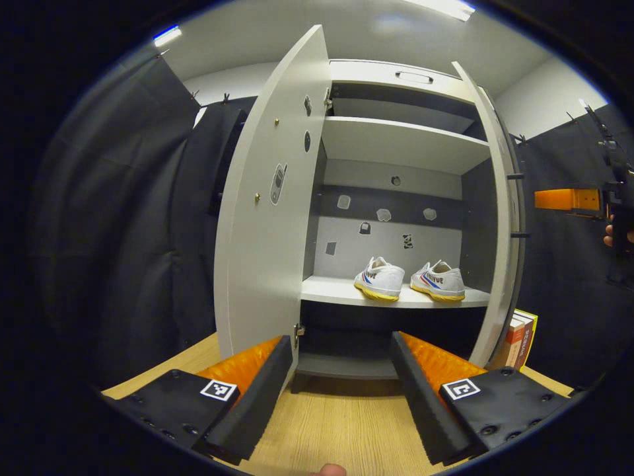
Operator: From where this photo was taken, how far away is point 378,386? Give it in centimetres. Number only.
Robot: 43.3
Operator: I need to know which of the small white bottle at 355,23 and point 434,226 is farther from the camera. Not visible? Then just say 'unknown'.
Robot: unknown
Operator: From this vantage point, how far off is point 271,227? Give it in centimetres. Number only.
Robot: 23.7
